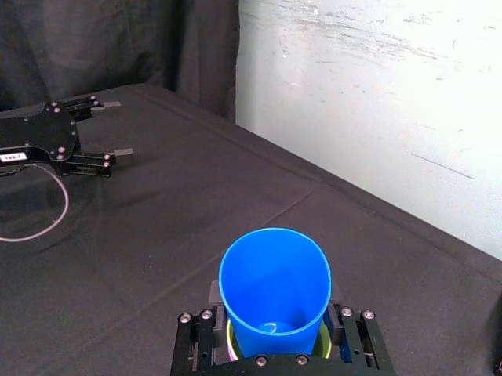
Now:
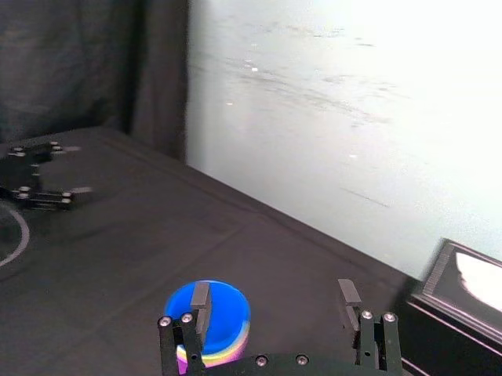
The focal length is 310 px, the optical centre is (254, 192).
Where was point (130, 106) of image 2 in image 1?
[175, 61]
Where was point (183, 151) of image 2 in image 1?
[232, 110]
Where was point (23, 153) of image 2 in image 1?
[59, 109]
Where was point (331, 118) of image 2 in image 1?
[409, 69]
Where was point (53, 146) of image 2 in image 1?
[93, 101]
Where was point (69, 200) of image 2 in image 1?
[108, 164]
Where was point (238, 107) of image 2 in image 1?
[293, 59]
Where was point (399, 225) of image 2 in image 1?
[486, 200]
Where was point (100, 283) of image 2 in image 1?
[146, 258]
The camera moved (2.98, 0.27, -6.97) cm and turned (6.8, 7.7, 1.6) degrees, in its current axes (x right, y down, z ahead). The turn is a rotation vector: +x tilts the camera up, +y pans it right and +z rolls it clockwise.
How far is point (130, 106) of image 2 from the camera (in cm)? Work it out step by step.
Same point in image 1: (175, 61)
Lens distortion: small
Corrected for the turn = (175, 61) rotated by (-6.8, -7.7, -1.6) degrees = (130, 101)
Shift in y = 101 - 106 = -5 px, too small to triangulate
Depth ≈ 87.9 cm
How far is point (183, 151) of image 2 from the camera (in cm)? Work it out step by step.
Same point in image 1: (232, 110)
Lens distortion: small
Corrected for the turn = (232, 110) rotated by (-6.8, -7.7, -1.6) degrees = (189, 148)
Shift in x = 189 - 183 = 6 px, too small to triangulate
Depth ≈ 90.0 cm
